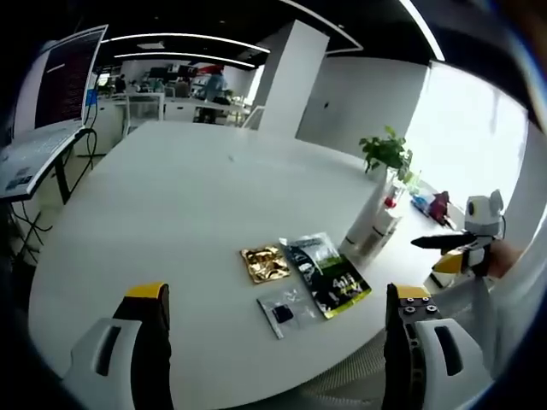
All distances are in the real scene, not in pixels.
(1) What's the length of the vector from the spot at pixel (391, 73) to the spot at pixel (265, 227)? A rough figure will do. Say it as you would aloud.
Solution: Eleven feet
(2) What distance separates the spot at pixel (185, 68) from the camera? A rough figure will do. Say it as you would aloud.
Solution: Ten feet
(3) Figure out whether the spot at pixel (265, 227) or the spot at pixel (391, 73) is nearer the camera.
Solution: The spot at pixel (265, 227)
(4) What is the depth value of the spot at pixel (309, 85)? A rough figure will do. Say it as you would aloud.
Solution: Eight feet
